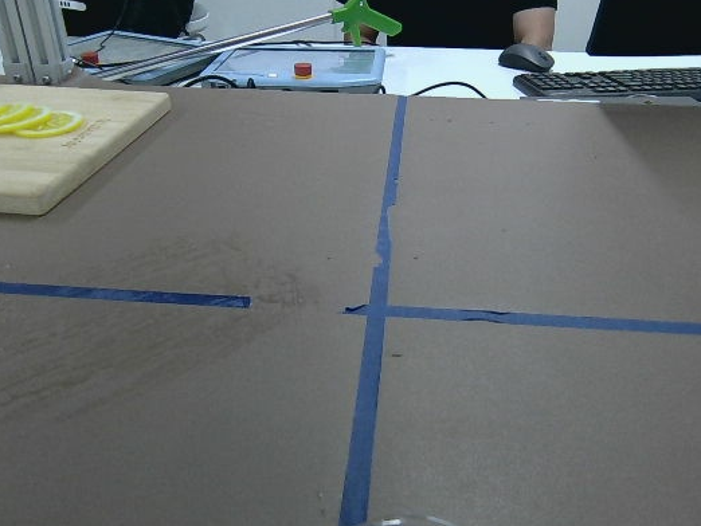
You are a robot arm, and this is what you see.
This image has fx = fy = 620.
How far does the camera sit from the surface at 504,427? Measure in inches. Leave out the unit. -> 10.6
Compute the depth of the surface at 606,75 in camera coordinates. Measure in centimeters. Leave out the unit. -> 106.3
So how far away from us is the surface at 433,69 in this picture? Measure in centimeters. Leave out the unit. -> 115.1
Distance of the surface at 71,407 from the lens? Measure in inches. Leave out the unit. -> 11.0
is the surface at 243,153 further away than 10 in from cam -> yes
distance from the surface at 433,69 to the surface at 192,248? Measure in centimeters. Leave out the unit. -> 86.9
